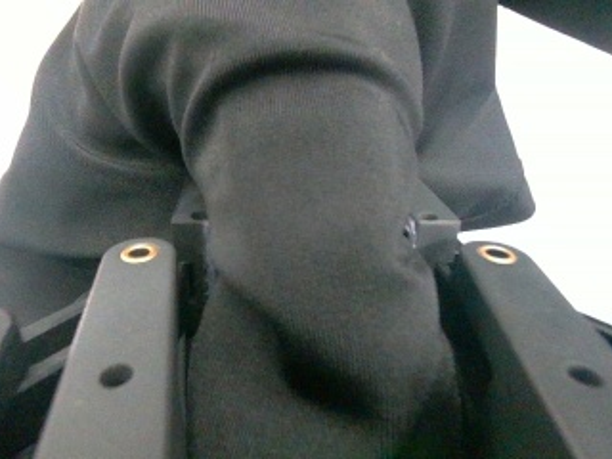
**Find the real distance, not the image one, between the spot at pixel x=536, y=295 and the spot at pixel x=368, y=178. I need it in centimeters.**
The distance is about 3.4 centimetres.

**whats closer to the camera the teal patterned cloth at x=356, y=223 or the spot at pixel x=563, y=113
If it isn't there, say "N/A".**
N/A

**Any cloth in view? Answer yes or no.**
Yes

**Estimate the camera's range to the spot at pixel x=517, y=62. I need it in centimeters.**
Depth: 39.9 centimetres.

